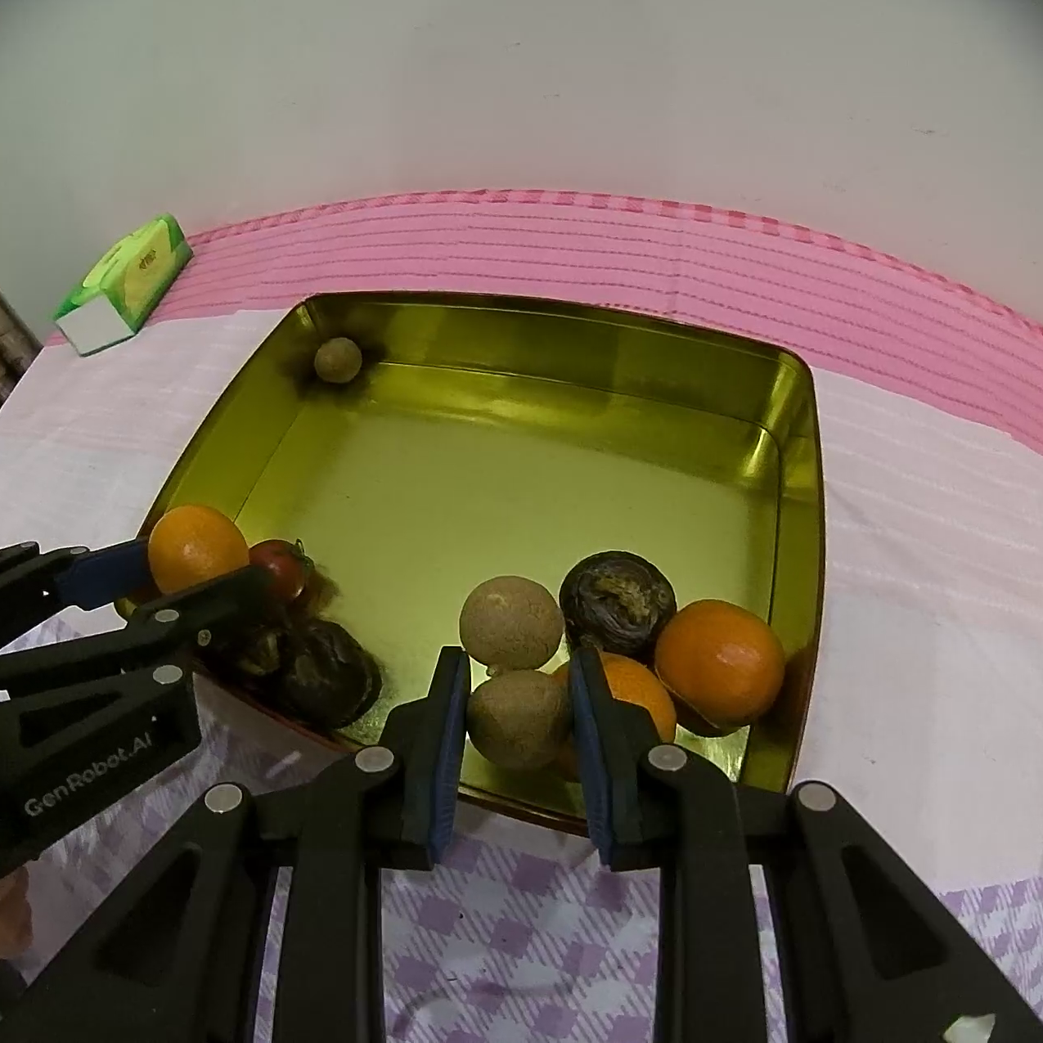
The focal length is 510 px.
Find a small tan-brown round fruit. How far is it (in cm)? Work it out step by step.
Position in the image: (512, 623)
Edge pixels: (459, 627), (562, 618)
Size in pixels = sqrt((562 - 459)**2 + (627 - 618)**2) = 103 px
Physical size ~ 2.5 cm
Depth = focal length * physical size / size in pixels = 510 * 2.5 / 103 = 12.4 cm
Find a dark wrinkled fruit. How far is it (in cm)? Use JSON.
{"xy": [325, 682], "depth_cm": 15.4}
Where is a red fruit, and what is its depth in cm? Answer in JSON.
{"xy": [285, 560], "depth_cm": 17.9}
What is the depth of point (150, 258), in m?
0.332
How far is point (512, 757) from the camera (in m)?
0.106
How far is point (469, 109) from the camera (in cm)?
27.7
